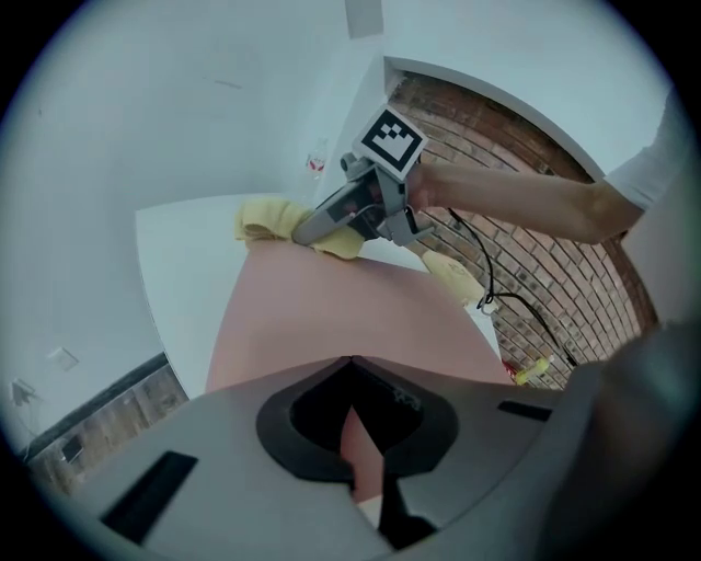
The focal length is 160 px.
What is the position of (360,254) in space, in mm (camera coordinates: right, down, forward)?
(26, -57, 385)

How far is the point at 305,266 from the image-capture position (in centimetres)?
17.8

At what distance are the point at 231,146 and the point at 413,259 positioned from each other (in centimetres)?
66.2

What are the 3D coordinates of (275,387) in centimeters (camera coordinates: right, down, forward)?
(-3.4, 5.0, 6.4)

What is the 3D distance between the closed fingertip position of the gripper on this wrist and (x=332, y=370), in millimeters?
28

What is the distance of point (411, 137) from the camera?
0.139 meters

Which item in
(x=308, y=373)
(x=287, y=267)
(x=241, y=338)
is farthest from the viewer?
(x=287, y=267)

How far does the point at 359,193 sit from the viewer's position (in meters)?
0.176

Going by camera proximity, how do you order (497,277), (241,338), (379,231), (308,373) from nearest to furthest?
(308,373) < (241,338) < (379,231) < (497,277)

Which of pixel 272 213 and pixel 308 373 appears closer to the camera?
pixel 308 373

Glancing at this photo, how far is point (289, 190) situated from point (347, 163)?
1.733 ft

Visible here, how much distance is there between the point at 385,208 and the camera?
0.175 metres

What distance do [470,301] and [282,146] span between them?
30.00 inches

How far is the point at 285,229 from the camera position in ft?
0.652

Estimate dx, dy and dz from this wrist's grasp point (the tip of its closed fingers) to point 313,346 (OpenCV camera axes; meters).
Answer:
(-0.036, 0.000, 0.012)

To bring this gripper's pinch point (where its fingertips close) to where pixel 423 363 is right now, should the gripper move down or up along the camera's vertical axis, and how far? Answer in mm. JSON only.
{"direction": "down", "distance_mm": 24}

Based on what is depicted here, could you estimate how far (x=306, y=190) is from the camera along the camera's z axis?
0.567 meters

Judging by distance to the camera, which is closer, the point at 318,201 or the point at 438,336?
the point at 438,336

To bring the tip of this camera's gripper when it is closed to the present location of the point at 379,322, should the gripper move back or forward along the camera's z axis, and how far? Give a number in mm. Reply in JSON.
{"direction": "forward", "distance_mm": 42}

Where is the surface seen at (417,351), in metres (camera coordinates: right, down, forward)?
(0.064, 0.068, 0.142)

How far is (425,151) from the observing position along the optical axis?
544 millimetres

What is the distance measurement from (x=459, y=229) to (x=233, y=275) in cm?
75.8

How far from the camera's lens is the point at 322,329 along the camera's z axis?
13.3cm

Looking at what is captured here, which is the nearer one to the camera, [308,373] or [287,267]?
[308,373]

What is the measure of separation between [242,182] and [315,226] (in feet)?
1.615

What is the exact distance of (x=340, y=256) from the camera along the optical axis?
0.219 m

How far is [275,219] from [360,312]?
15.1 centimetres
